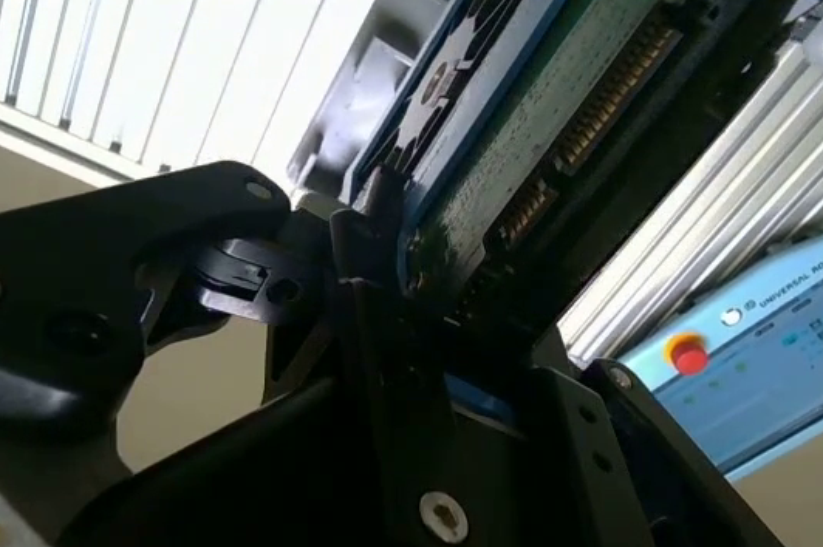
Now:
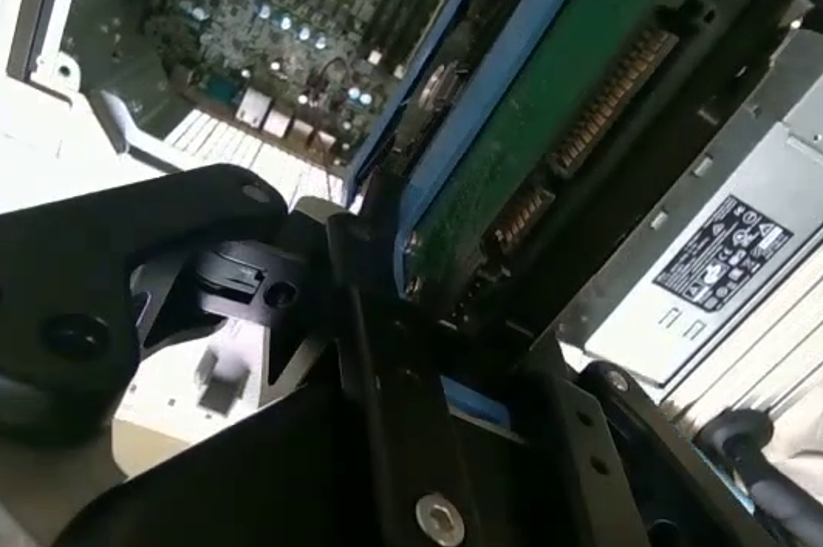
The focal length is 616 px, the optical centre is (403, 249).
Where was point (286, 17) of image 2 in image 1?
out of view
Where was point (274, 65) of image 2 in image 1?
out of view
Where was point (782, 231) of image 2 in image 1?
out of view
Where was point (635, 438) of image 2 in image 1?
on the gripper
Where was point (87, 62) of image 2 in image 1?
out of view
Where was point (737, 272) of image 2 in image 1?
out of view
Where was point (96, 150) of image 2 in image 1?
out of view
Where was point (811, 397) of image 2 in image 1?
out of view
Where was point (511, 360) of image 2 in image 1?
on the gripper
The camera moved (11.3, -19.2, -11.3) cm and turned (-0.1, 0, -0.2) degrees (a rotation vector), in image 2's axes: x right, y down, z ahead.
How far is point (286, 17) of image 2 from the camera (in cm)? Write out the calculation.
In image 1: out of view, so can't triangulate
Depth ≈ 41.6 cm
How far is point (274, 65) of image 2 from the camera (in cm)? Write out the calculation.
In image 1: out of view, so can't triangulate
Depth ≈ 42.6 cm
